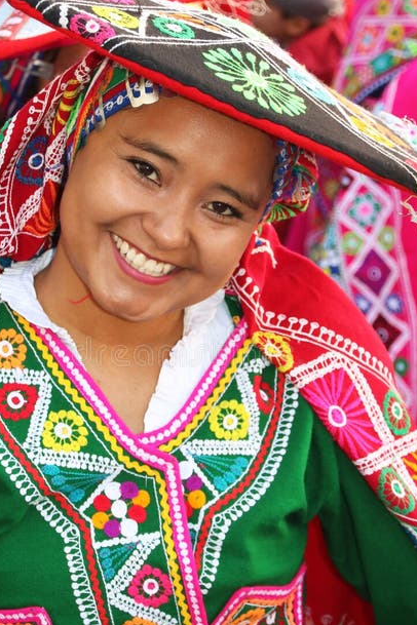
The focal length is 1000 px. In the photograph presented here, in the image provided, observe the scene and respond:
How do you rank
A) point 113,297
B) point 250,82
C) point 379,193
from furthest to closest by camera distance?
1. point 379,193
2. point 113,297
3. point 250,82

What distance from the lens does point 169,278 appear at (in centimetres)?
136

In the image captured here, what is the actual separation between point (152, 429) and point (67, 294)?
0.77 ft

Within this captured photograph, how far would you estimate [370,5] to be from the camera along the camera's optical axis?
3252 mm

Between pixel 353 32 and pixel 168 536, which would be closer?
pixel 168 536

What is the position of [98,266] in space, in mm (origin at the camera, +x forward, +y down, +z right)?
(1334, -62, -148)

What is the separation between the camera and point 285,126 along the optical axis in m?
1.09

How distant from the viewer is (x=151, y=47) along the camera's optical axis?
1.06 meters

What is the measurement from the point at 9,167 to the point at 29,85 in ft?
2.68

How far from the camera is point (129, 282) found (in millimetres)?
1329

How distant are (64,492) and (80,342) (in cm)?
23

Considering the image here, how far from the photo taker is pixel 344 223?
253 centimetres

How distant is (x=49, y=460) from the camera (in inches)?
53.2

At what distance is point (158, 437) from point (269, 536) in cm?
24

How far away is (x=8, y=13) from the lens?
1.92m

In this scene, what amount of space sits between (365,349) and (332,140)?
0.53 meters

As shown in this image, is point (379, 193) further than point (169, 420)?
Yes

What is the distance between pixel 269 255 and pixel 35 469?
0.52 m

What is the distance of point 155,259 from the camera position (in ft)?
4.32

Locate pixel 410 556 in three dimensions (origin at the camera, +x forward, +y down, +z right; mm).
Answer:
(1562, 384, 317)

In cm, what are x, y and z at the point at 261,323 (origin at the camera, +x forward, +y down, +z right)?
(155, 2, 8)

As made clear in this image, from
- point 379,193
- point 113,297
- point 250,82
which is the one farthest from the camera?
point 379,193

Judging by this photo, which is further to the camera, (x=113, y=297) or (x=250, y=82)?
(x=113, y=297)
